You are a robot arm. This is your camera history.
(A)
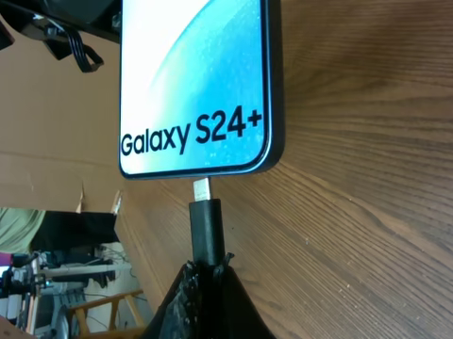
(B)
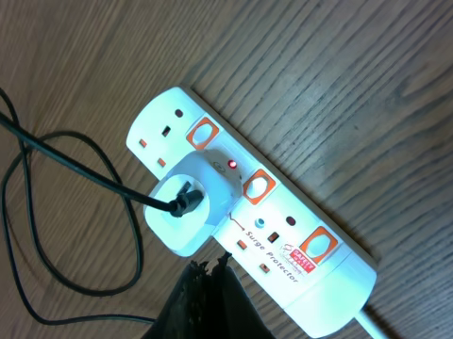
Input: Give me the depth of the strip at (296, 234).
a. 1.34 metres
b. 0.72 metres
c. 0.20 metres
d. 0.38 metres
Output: c
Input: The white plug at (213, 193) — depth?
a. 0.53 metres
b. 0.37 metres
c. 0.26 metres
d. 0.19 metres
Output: d
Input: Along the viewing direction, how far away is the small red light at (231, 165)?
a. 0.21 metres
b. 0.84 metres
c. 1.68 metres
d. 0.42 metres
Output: a
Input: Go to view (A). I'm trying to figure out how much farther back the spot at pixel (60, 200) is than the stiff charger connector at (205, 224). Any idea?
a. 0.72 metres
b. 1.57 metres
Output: a
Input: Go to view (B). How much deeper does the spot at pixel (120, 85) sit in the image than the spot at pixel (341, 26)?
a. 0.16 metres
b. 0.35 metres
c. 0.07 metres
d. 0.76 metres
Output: c
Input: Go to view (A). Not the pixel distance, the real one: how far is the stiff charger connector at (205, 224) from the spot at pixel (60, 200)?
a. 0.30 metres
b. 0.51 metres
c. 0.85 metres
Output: c
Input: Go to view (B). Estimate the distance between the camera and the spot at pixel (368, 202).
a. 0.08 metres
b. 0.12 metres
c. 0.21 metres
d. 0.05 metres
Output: c
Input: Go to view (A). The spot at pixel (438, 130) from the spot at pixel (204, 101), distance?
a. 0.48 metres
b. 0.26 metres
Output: b
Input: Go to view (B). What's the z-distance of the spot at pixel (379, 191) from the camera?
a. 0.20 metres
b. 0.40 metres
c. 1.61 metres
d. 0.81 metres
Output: a
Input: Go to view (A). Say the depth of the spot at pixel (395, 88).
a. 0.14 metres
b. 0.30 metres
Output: b
